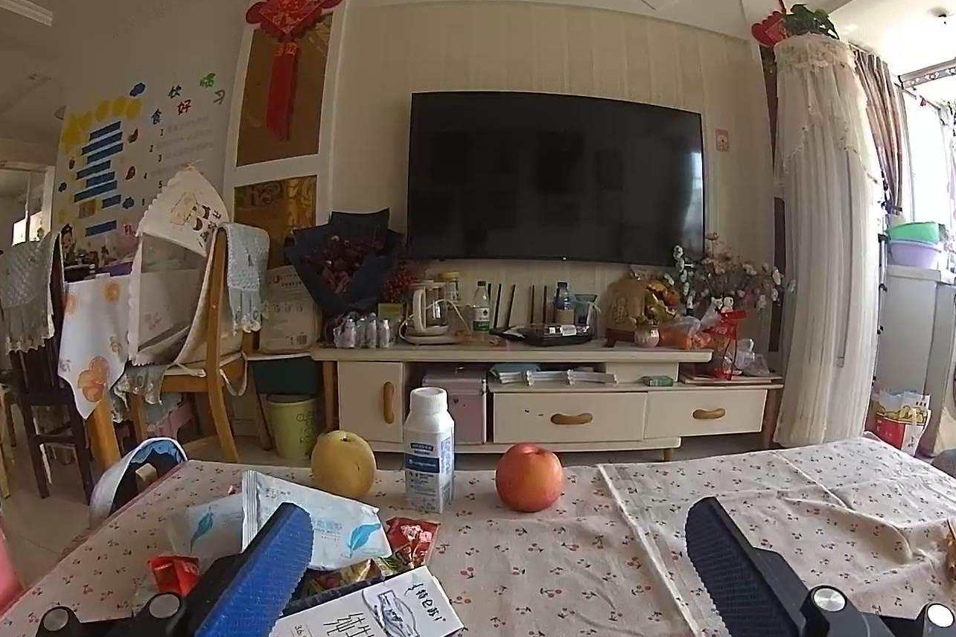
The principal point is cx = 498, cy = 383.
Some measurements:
Q1. Taking the camera as the origin, where is the red apple? Express it as x, y, z in millimeters along x right, y down, z forward.
A1. (30, 108, 491)

Q2. Where is the yellow pear located with respect to the camera? Answer as x, y, z in millimeters, with axes x right, y down, z forward.
A2. (-183, 99, 500)

Q3. Report x, y, z in millimeters for the upright white bottle, relative to the camera, with axes x right, y down, z forward.
A3. (-78, 78, 482)

